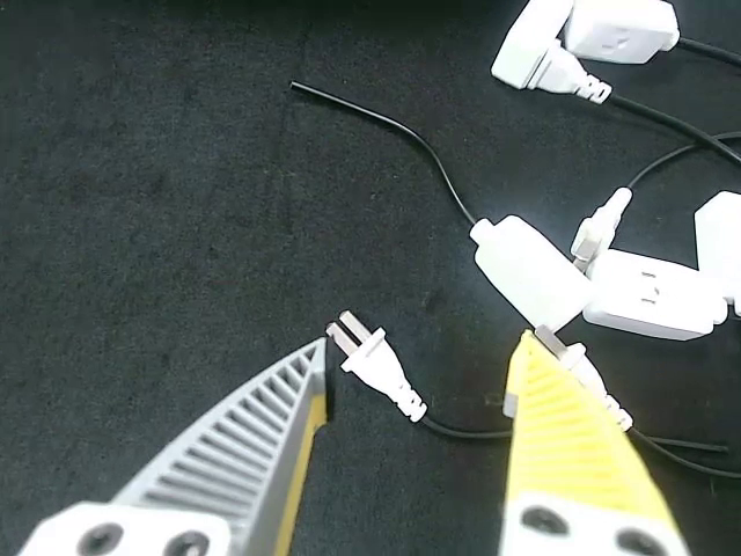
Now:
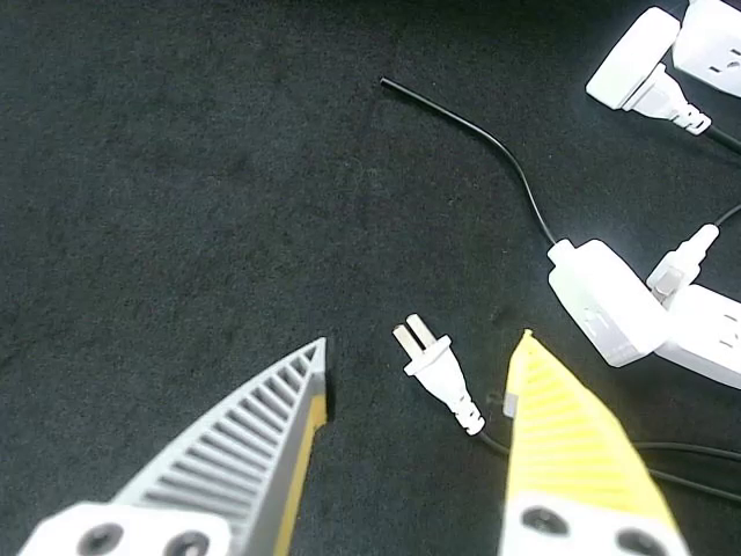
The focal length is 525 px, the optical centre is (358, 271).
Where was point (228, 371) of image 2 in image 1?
[167, 393]
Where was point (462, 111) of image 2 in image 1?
[375, 106]
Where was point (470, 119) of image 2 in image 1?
[384, 113]
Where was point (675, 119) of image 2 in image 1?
[578, 92]
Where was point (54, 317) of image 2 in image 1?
out of view
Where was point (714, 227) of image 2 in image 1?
[628, 190]
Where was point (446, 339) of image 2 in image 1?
[380, 332]
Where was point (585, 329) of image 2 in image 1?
[513, 303]
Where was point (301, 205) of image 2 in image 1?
[224, 218]
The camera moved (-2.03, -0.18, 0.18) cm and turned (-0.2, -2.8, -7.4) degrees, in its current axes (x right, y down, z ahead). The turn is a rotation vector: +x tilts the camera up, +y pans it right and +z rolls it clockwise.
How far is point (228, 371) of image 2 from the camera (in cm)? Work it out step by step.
Match in image 1: (167, 393)
Lens distortion: small
Corrected for the turn = (167, 393) rotated by (0.2, 2.8, 7.4) degrees = (182, 366)
Shift in x = 182 - 228 = -46 px
Pixels from centre = 182 - 358 = -176 px
Depth = (focal length * move right - pixels from centre * move ahead) / shift = (525 * (-2.03) - (-176) * 0.18) / (-46) = (-1065.75 - (-31.68)) / (-46) = -1034.07 / (-46) = 22.5 cm
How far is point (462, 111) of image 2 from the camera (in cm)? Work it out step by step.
Match in image 1: (375, 106)
Lens distortion: small
Corrected for the turn = (375, 106) rotated by (0.2, 2.8, 7.4) degrees = (422, 109)
Shift in x = 422 - 462 = -40 px
Pixels from centre = 422 - 358 = 64 px
Depth = (focal length * move right - pixels from centre * move ahead) / shift = (525 * (-2.03) - 64 * 0.18) / (-40) = (-1065.75 - 11.52) / (-40) = -1077.27 / (-40) = 26.9 cm
